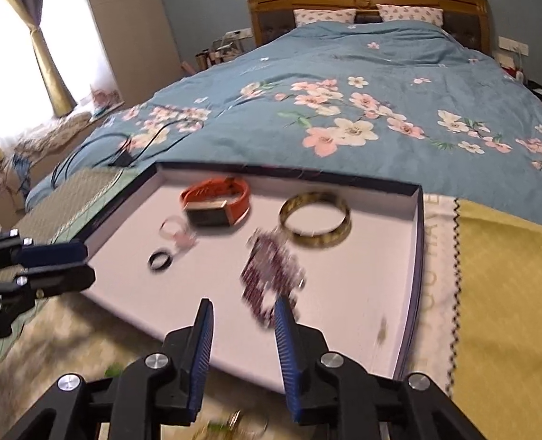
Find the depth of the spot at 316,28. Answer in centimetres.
158.7cm
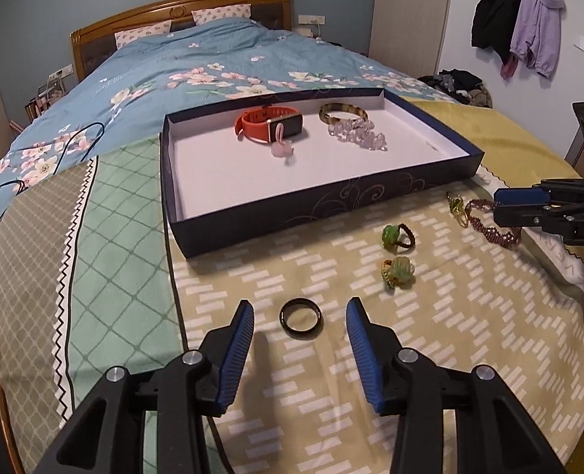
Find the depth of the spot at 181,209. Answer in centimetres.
19.4cm
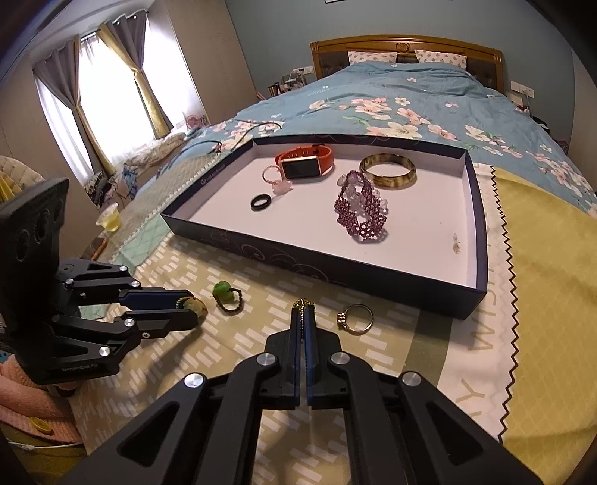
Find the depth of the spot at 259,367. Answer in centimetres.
7.5cm
